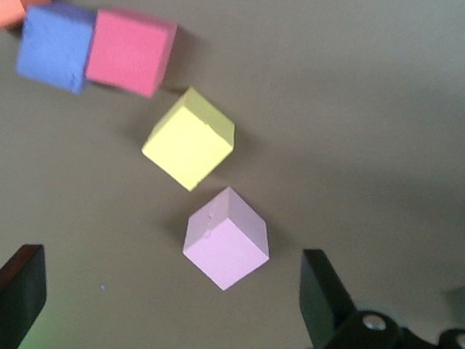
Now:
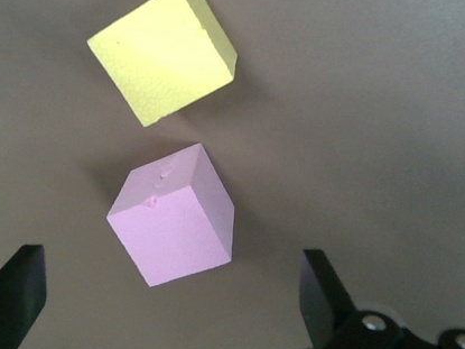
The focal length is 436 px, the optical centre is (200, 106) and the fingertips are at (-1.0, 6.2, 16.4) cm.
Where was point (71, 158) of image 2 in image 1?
[148, 221]
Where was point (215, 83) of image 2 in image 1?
[223, 154]
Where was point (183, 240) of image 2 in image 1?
[234, 254]
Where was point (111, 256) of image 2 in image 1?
[193, 279]
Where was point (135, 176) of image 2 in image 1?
[193, 220]
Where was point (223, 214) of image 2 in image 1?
[257, 229]
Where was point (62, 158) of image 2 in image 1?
[142, 223]
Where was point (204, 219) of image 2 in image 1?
[244, 236]
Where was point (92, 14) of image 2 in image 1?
[136, 126]
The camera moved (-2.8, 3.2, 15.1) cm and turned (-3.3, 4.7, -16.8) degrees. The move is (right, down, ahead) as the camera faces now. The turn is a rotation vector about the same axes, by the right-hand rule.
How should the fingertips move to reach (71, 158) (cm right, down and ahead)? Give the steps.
In image 1: (148, 221)
Lens distortion: small, but there's too little parallax to triangulate reliably
Estimated depth ≈ 33.1 cm
Right of the camera = (x - centre x) · depth / focal length = (71 - 200) · 33.1 / 436 = -9.8 cm
Down from the camera = (y - centre y) · depth / focal length = (158 - 106) · 33.1 / 436 = 3.9 cm
Offset = (right, down, depth) - fingertips = (-9.8, 3.9, 33.1) - (-1.0, 6.2, 16.4) = (-8.8, -2.3, 16.7) cm
Between the fingers? no
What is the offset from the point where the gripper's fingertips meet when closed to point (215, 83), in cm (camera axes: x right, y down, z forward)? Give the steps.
In image 1: (223, 154)
Lens distortion: small
Corrected for the turn = (223, 154) rotated by (3.3, -4.7, 16.8) degrees = (177, 128)
Disparity in y = 128 - 83 = 45 px
Pixels from centre = 128 - 106 = 22 px
Depth = (focal length · move down - pixels from centre · move ahead) / disparity = (436 · 3.2 - 22 · 15.1) / 45 = (1395.2 - 332.2) / 45 = 1063 / 45 = 23.6 cm
Right of the camera = (x - centre x) · depth / focal length = (215 - 200) · 23.6 / 436 = 0.8 cm
Down from the camera = (y - centre y) · depth / focal length = (83 - 106) · 23.6 / 436 = -1.2 cm
Offset = (right, down, depth) - fingertips = (0.8, -1.2, 23.6) - (-1.0, 6.2, 16.4) = (1.8, -7.4, 7.2) cm
Between the fingers? no
